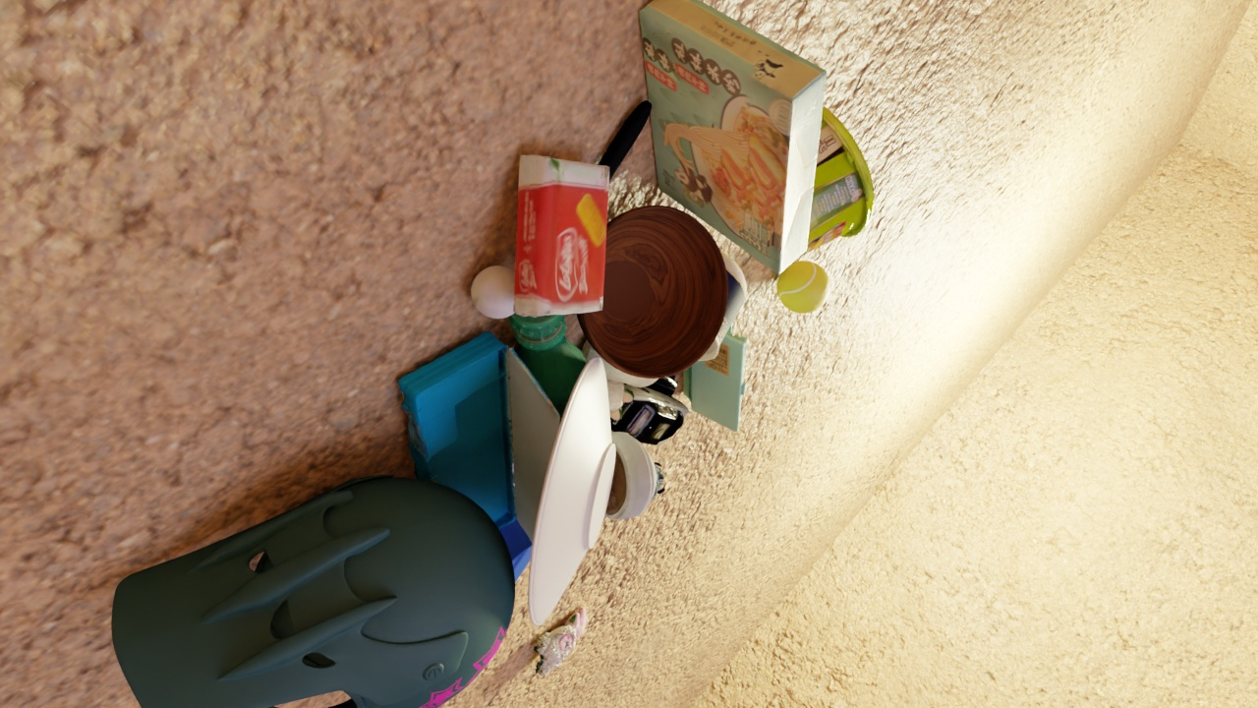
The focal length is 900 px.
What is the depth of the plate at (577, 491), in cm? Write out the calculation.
Opposite edges: (599, 359), (540, 625)
Physical size across the line of sight ≈ 23.1 cm
Size in the image = √((599 − 540)² + (625 − 359)²) = 272 px
Distance from the camera = focal length × physical size ÷ size in the image = 900 × 23.1 ÷ 272 = 76.4 cm
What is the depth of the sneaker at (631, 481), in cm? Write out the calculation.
Opposite edges: (624, 432), (617, 520)
Physical size across the line of sight ≈ 9.2 cm
Size in the image = √((624 − 617)² + (520 − 432)²) = 88 px
Distance from the camera = focal length × physical size ÷ size in the image = 900 × 9.2 ÷ 88 = 94.1 cm
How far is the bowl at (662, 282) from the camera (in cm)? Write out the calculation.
Opposite edges: (654, 206), (654, 378)
Physical size across the line of sight ≈ 15.1 cm
Size in the image = 378 − 206 = 172 px
Distance from the camera = focal length × physical size ÷ size in the image = 900 × 15.1 ÷ 172 = 79.0 cm
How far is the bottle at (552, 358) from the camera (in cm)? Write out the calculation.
Opposite edges: (512, 315), (562, 413)
Physical size across the line of sight ≈ 9.6 cm
Size in the image = √((562 − 512)² + (413 − 315)²) = 110 px
Distance from the camera = focal length × physical size ÷ size in the image = 900 × 9.6 ÷ 110 = 78.5 cm
